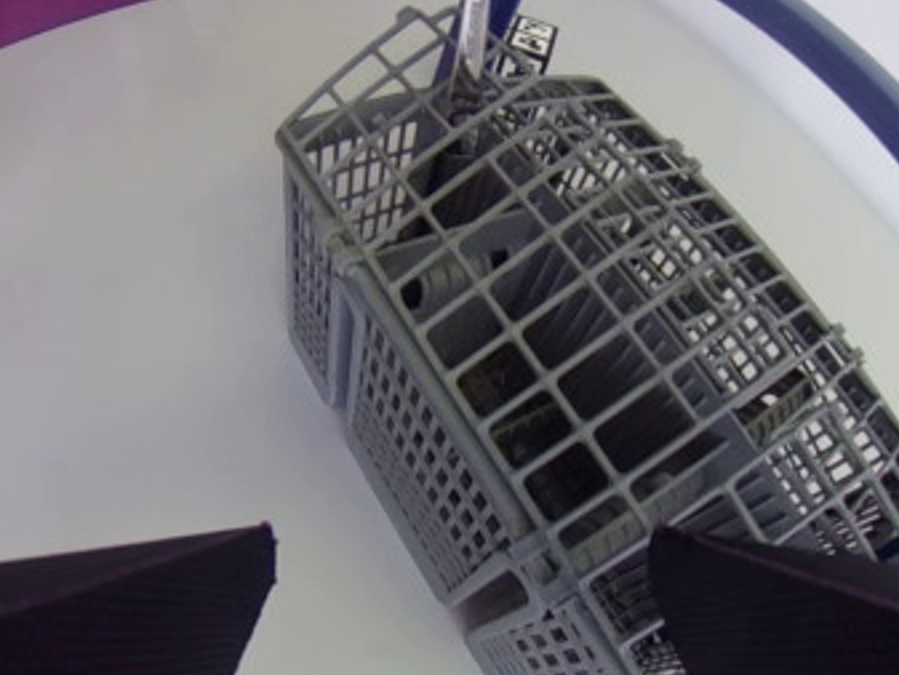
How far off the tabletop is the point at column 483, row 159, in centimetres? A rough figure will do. 12 cm.
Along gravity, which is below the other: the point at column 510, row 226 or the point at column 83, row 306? The point at column 83, row 306.
